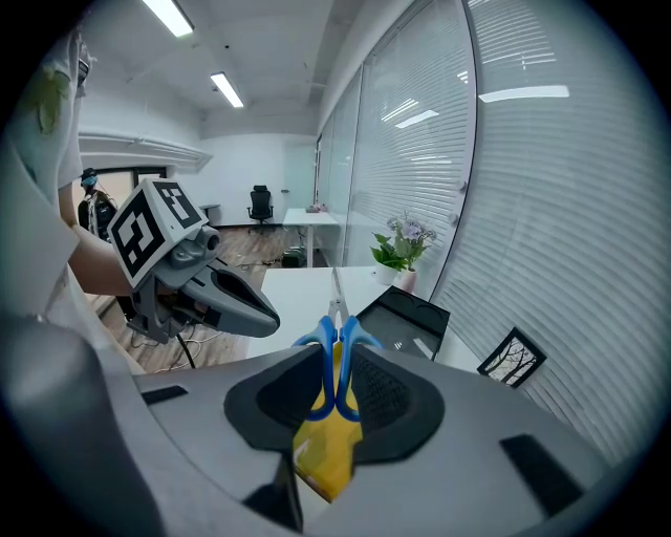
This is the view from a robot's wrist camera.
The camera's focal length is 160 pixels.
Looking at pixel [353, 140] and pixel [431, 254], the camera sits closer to pixel [431, 254].
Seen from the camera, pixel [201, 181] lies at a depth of 10.7 feet.
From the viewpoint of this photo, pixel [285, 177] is 12.4 feet away.
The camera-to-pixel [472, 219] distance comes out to 1.2 feet.
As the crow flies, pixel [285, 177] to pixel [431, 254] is 14.3 feet.
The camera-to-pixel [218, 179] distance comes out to 11.1 feet.
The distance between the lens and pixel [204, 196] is 11.3 feet.
